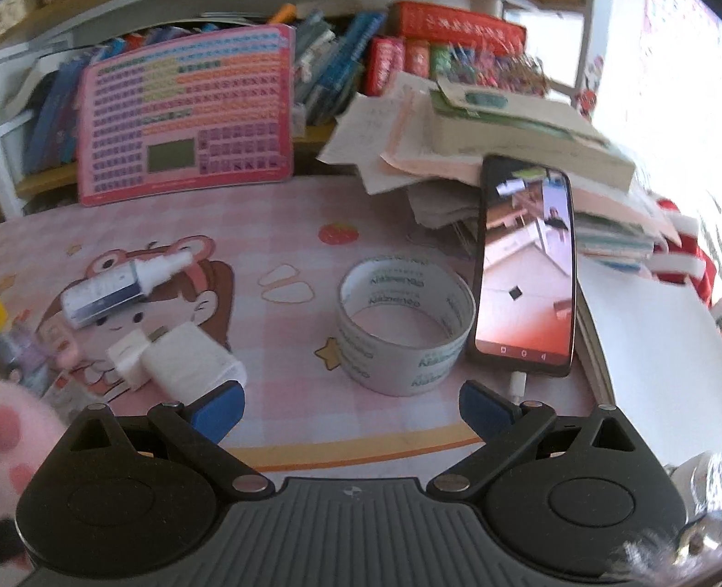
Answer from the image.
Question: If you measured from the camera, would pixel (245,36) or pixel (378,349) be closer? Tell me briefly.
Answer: Pixel (378,349) is in front.

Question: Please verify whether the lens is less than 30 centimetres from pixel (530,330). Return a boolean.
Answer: True

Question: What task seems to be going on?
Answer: A gripper seems to be reaching toward items on a cluttered desk, perhaps to pick one up.

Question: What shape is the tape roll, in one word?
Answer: Round

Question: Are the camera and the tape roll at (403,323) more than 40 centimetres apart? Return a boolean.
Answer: False

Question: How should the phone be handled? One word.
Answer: Carefully

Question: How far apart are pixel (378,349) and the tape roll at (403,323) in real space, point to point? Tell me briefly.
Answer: Just about 7.0 centimetres.

